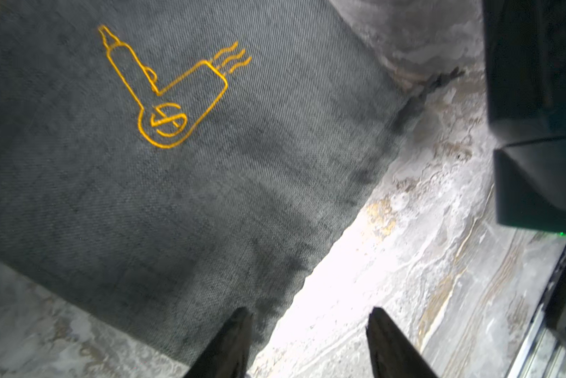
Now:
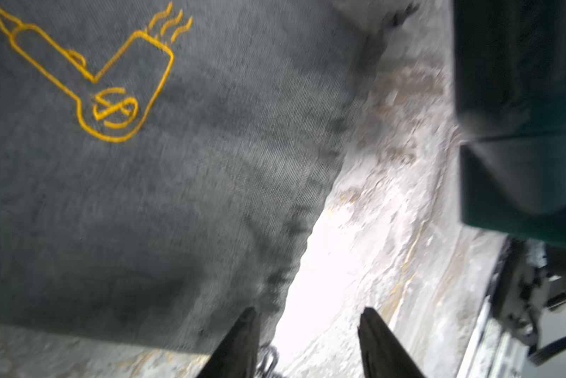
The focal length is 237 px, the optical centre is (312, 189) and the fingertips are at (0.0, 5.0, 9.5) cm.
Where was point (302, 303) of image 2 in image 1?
[344, 283]
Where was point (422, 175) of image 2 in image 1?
[477, 172]
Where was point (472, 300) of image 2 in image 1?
[525, 306]
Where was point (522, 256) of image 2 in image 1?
out of view
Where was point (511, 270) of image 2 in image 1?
out of view
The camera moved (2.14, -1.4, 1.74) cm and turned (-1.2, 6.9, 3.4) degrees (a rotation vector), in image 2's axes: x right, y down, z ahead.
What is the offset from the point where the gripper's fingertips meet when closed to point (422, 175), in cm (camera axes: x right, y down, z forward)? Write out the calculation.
Same point in image 1: (477, 172)
Lens distortion: small
Corrected for the turn = (477, 172) rotated by (1.2, -6.9, -3.4) degrees = (437, 160)
Parallax in x = 437 - 422 = 15 px
Pixels from centre = 437 - 312 = 125 px
Depth = (focal length * move right - pixels from centre * move ahead) / parallax = (237 * 2.14 - 125 * 1.74) / 15 = (507.18 - 217.5) / 15 = 289.68 / 15 = 19.3 cm
Right of the camera = (x - centre x) * depth / focal length = (422 - 312) * 19.3 / 237 = 9.0 cm
Down from the camera = (y - centre y) * depth / focal length = (175 - 189) * 19.3 / 237 = -1.1 cm
Offset = (right, down, depth) - fingertips = (9.0, -1.1, 19.3) - (0.0, 5.0, 9.5) = (9.0, -6.1, 9.8) cm
Between the fingers? no
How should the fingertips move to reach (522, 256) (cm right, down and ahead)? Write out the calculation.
Same point in image 1: out of view, so can't triangulate
Estimated depth ≈ 24.2 cm
Right of the camera ≈ 21.5 cm
Down from the camera ≈ 6.4 cm
Offset = (right, down, depth) - fingertips = (21.5, 6.4, 24.2) - (0.0, 5.0, 9.5) = (21.5, 1.4, 14.7) cm
Between the fingers? no
